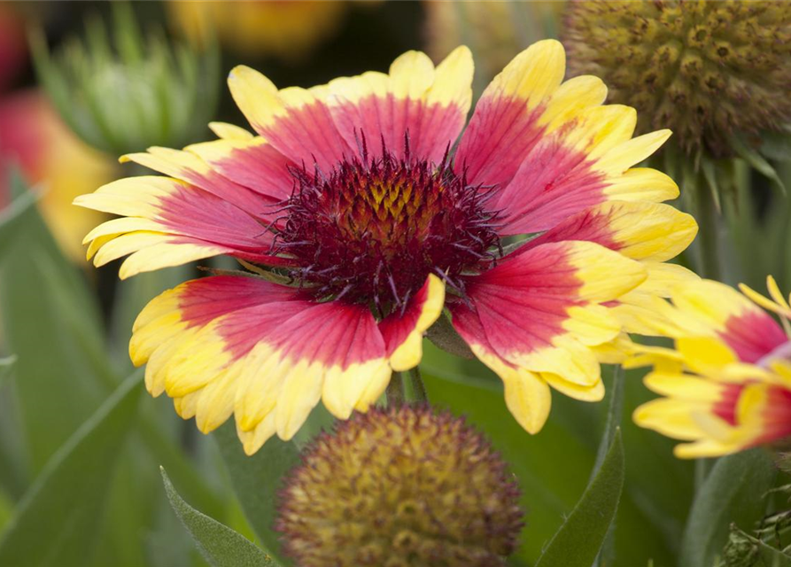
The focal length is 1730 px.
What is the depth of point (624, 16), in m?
0.234
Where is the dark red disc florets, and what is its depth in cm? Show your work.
Location: (384, 229)
Opposite edges: (278, 236), (492, 223)
Size in the image = √((492 - 278)² + (236 - 223)²) = 214 px
Physical size ≈ 2.6 cm
Depth = focal length · physical size / size in the image = 1730 · 2.6 / 214 = 21.0 cm
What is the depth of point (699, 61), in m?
0.227
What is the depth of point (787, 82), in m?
0.229
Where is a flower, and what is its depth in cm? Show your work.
Location: (395, 240)
Opposite edges: (98, 262), (674, 191)
Size in the image = √((674 - 98)² + (262 - 191)²) = 580 px
Physical size ≈ 7.0 cm
Depth = focal length · physical size / size in the image = 1730 · 7.0 / 580 = 20.9 cm
